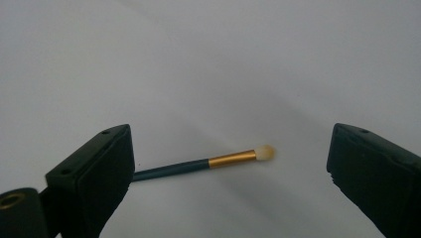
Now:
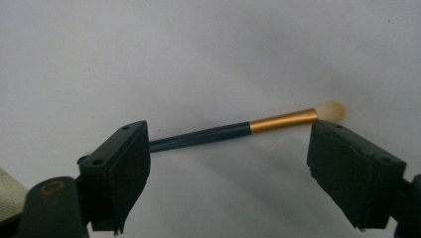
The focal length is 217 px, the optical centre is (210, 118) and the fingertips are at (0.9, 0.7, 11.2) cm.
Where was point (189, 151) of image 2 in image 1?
[160, 181]
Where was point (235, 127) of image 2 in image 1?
[197, 162]
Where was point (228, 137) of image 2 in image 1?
[192, 170]
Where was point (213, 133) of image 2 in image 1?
[180, 167]
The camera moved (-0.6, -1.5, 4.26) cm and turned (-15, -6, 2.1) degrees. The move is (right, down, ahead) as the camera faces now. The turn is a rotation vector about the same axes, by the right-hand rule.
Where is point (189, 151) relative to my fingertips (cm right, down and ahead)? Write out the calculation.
In image 1: (160, 181)
Lens distortion: small
Corrected for the turn = (160, 181) rotated by (15, 6, -2.1) degrees = (186, 123)
Disparity in y = 123 - 151 = -28 px
Pixels from centre = 123 - 118 = 5 px
Depth = (focal length * move down - pixels from centre * move ahead) / disparity = (217 * (-1.5) - 5 * 4.26) / (-28) = (-325.5 - 21.3) / (-28) = -346.8 / (-28) = 12.4 cm
Right of the camera = (x - centre x) * depth / focal length = (189 - 210) * 12.4 / 217 = -1.2 cm
Down from the camera = (y - centre y) * depth / focal length = (151 - 118) * 12.4 / 217 = 1.9 cm
From the fingertips = (right, down, depth) - fingertips = (-1.2, 1.9, 12.4) - (0.9, 0.7, 11.2) = (-2.1, 1.2, 1.2) cm
If I closed now, would that point be between the fingertips? maybe
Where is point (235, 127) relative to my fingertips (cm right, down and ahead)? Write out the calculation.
In image 1: (197, 162)
Lens distortion: small
Corrected for the turn = (197, 162) rotated by (15, 6, -2.1) degrees = (220, 105)
Disparity in y = 105 - 127 = -22 px
Pixels from centre = 105 - 118 = -13 px
Depth = (focal length * move down - pixels from centre * move ahead) / disparity = (217 * (-1.5) - (-13) * 4.26) / (-22) = (-325.5 - (-55.38)) / (-22) = -270.12 / (-22) = 12.3 cm
Right of the camera = (x - centre x) * depth / focal length = (235 - 210) * 12.3 / 217 = 1.4 cm
Down from the camera = (y - centre y) * depth / focal length = (127 - 118) * 12.3 / 217 = 0.5 cm
From the fingertips = (right, down, depth) - fingertips = (1.4, 0.5, 12.3) - (0.9, 0.7, 11.2) = (0.5, -0.2, 1.1) cm
If I closed now, would that point be between the fingertips? maybe
